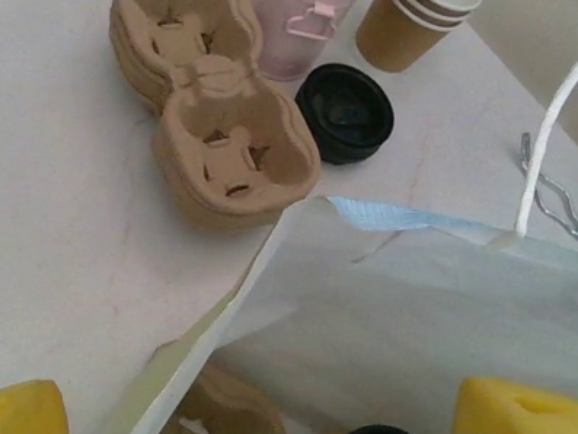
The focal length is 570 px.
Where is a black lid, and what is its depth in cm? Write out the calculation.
Location: (347, 112)
Endpoints: (325, 64), (368, 156)
Size in pixels = sqrt((368 - 325)^2 + (156 - 64)^2) = 102 px
Actual size ≈ 9.4 cm
Depth = focal length * actual size / size in pixels = 570 * 9.4 / 102 = 52.5 cm
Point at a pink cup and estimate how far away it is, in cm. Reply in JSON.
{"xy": [299, 15], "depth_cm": 47.4}
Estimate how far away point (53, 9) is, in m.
0.499
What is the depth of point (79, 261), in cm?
40.6
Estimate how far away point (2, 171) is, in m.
0.417
